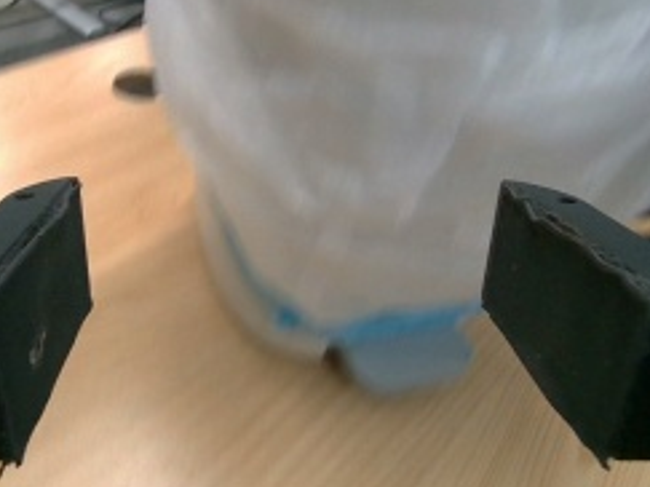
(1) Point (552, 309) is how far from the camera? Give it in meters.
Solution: approximately 0.094 meters
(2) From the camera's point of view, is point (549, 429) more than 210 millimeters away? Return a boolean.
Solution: true
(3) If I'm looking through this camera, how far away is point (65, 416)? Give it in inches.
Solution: approximately 10.6 inches
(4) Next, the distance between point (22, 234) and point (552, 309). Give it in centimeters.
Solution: approximately 8.0 centimeters
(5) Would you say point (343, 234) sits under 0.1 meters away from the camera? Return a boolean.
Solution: false
